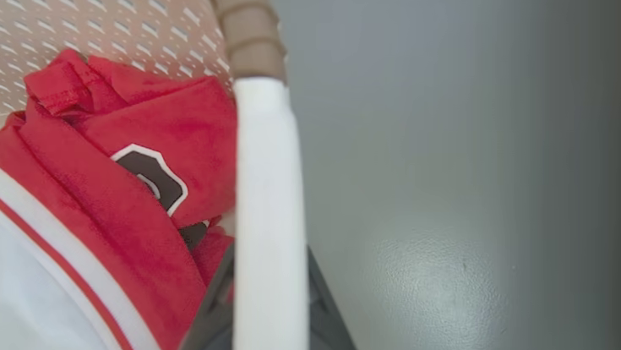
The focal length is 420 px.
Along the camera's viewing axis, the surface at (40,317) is 129 mm out.
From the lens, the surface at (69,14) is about 140 mm away.
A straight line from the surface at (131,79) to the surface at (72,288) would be 83 mm long.
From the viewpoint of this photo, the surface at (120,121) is 155 mm away.
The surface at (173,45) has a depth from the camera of 149 mm.
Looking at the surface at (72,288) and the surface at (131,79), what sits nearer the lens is the surface at (72,288).
